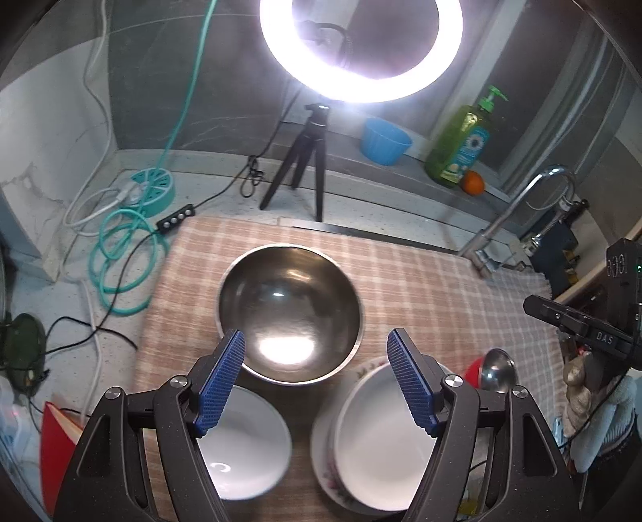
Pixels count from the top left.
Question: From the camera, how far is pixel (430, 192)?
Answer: Approx. 51.6 centimetres.

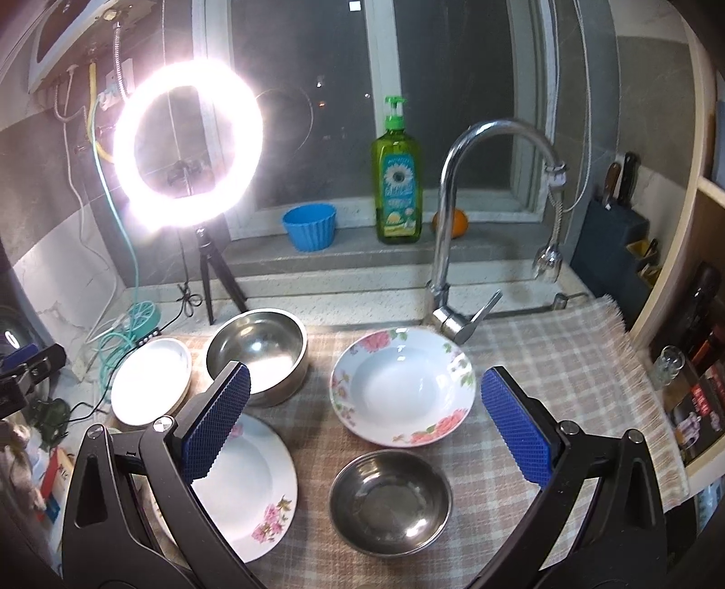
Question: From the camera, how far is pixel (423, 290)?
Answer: Approx. 56.4 centimetres.

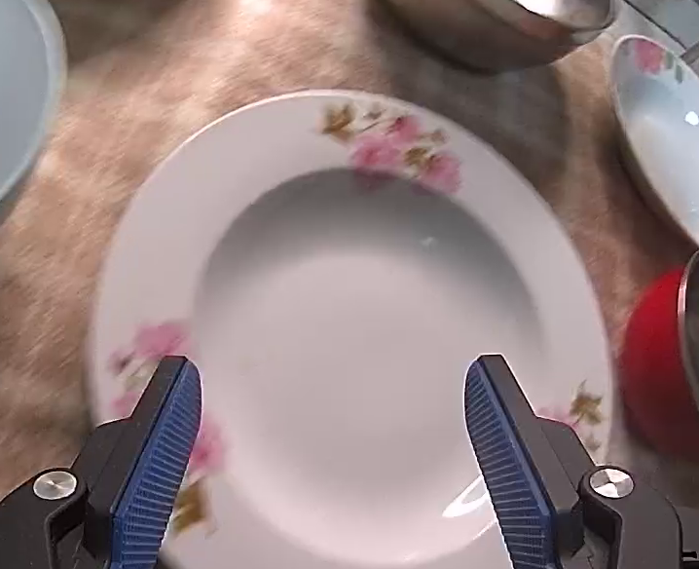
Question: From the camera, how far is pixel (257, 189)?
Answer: Approx. 20.1 centimetres.

